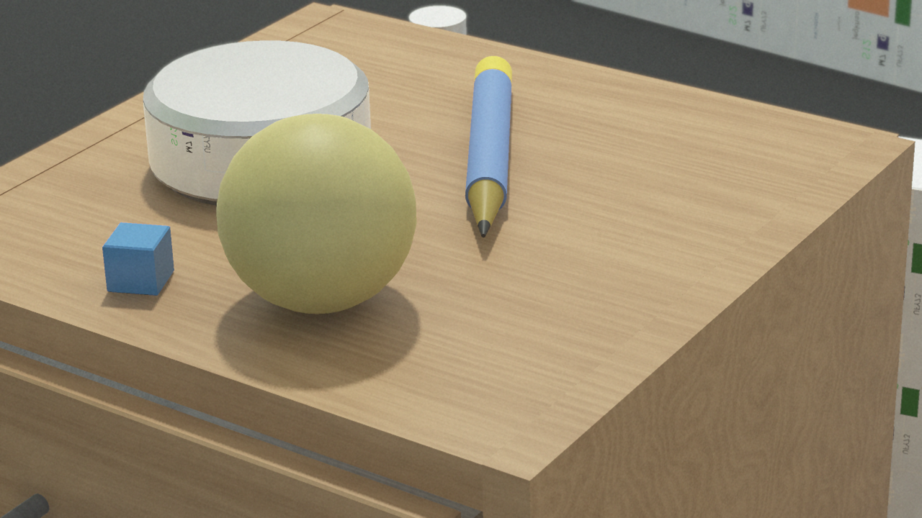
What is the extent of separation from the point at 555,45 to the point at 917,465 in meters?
2.89

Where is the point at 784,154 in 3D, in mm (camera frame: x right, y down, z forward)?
(124, -40, 872)

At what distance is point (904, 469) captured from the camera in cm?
111.9

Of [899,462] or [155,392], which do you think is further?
[899,462]

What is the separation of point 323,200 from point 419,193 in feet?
0.41

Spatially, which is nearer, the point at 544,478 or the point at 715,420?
the point at 544,478

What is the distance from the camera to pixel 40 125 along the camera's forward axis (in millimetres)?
3722

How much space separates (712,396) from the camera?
774mm

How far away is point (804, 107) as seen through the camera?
3712mm

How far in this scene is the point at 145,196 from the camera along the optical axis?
853 mm

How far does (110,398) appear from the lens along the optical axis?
29.96 inches

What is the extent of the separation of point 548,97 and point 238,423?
0.24 metres

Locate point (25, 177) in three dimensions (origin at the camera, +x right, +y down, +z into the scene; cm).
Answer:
(-16.6, -3.1, 86.9)

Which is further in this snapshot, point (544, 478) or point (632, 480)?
point (632, 480)

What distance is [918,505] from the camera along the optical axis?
3.690 feet

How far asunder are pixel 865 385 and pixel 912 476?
0.774ft

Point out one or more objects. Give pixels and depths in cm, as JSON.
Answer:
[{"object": "ball", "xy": [316, 213], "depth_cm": 72.9}, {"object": "marker", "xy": [489, 141], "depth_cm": 85.3}]

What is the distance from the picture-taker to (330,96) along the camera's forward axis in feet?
2.77
